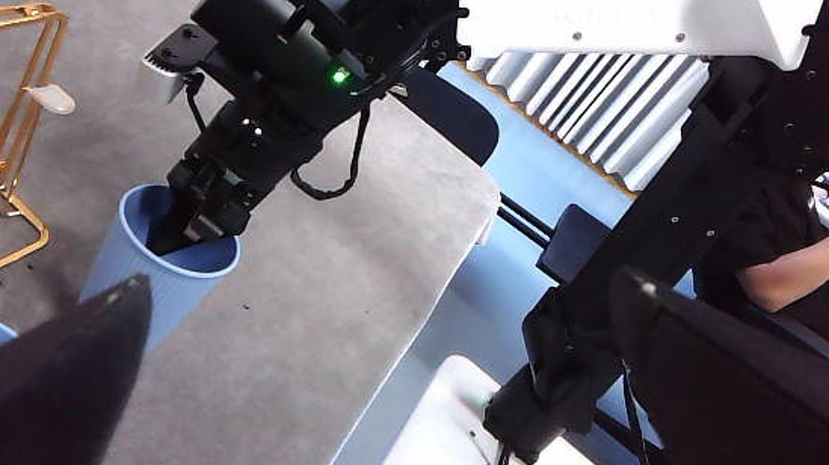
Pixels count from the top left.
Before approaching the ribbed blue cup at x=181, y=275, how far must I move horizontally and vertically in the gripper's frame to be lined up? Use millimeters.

Left 116 millimeters; down 132 millimeters

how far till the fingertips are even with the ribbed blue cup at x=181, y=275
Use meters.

0.231 meters

